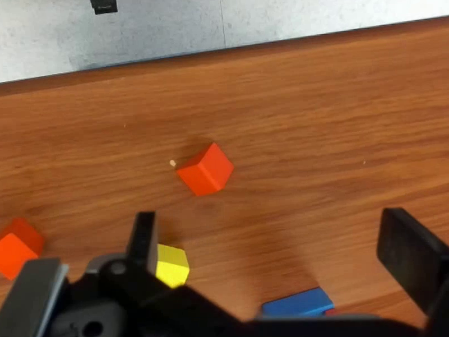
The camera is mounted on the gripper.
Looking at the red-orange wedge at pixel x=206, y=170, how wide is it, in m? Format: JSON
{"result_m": 0.039}
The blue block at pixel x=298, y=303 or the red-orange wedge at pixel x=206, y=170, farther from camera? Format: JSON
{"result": "blue block"}
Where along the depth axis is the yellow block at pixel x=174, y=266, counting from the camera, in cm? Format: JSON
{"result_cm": 32.5}
